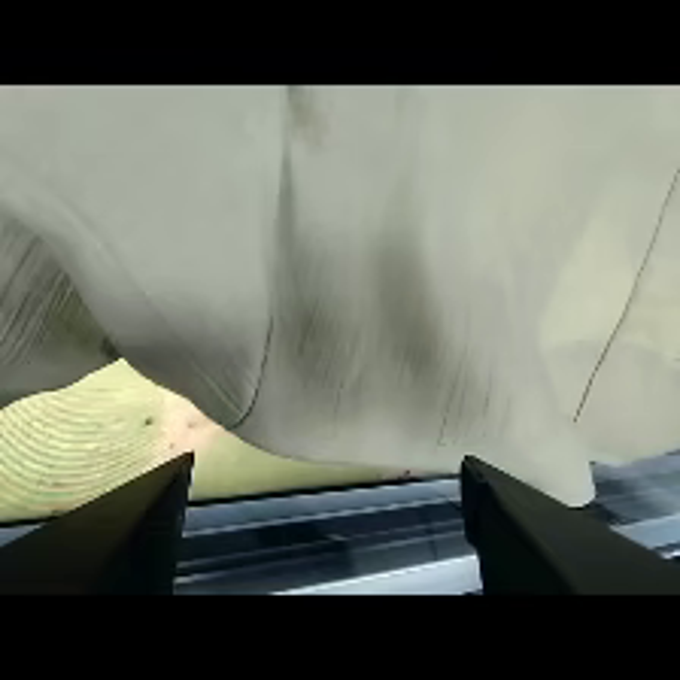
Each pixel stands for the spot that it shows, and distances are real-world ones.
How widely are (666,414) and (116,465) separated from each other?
0.934 feet

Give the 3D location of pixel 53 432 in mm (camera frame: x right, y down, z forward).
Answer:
(-74, 23, 205)

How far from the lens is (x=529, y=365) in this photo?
11.15 inches

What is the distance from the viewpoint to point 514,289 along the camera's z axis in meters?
0.262

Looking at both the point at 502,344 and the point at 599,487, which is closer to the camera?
the point at 502,344

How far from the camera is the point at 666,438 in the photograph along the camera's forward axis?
0.388m

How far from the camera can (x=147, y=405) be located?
0.710 feet

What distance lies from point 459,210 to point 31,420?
14.1cm

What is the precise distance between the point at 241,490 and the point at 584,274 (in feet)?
0.508

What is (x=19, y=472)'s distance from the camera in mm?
205

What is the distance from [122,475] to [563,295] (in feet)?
0.579

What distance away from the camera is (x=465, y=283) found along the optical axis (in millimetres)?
244

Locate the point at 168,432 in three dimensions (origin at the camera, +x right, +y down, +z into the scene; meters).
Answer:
(-0.046, 0.025, 0.226)

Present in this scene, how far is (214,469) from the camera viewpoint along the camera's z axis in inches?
9.55

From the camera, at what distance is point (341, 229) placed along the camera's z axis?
0.202 m

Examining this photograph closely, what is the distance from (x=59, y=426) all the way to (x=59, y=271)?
0.057 meters

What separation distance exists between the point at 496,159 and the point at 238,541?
0.515ft

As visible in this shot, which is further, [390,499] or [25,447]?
[390,499]

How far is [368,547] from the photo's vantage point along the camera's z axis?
29.4cm

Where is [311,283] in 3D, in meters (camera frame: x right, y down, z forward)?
(-0.002, -0.019, 0.203)

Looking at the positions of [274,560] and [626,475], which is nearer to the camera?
[274,560]
